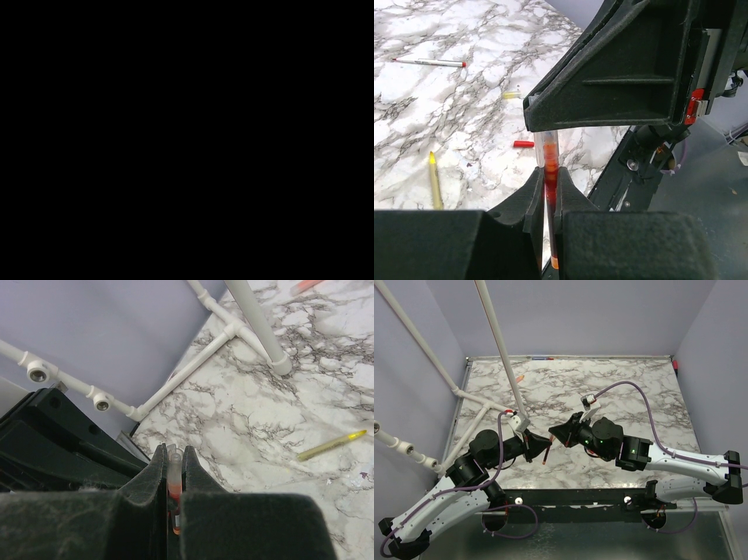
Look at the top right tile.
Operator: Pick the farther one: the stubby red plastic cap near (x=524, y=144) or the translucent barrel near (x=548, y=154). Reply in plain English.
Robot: The stubby red plastic cap is further away.
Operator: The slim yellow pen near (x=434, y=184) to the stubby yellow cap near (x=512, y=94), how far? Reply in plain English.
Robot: I'd say 24.6cm.
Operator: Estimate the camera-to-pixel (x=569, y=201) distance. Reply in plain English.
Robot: It's 8.7cm away.
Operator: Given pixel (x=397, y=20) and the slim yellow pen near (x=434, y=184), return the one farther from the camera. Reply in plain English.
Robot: Looks like pixel (x=397, y=20).
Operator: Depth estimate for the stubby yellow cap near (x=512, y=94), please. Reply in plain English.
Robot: The depth is 51.0cm.
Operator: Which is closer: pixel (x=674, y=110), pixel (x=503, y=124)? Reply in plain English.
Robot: Pixel (x=674, y=110) is closer.
